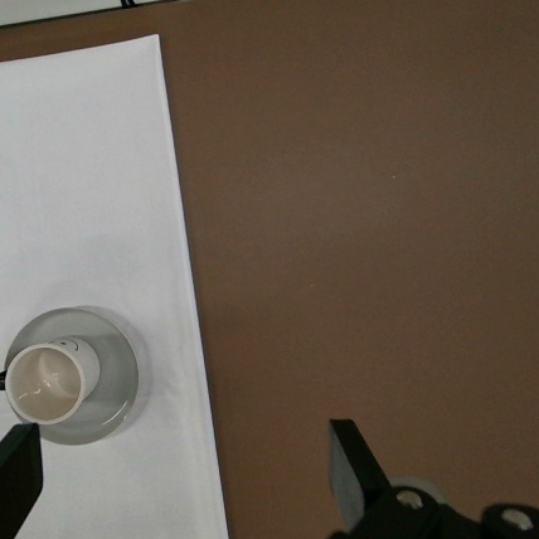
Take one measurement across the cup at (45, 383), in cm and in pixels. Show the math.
Real size ≈ 11.7 cm
Endpoints: (17, 412), (86, 343)
Size in pixels = √((86 − 17)² + (412 − 343)²) = 98 px
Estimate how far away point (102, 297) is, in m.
0.66
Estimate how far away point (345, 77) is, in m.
0.65
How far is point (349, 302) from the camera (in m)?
0.65
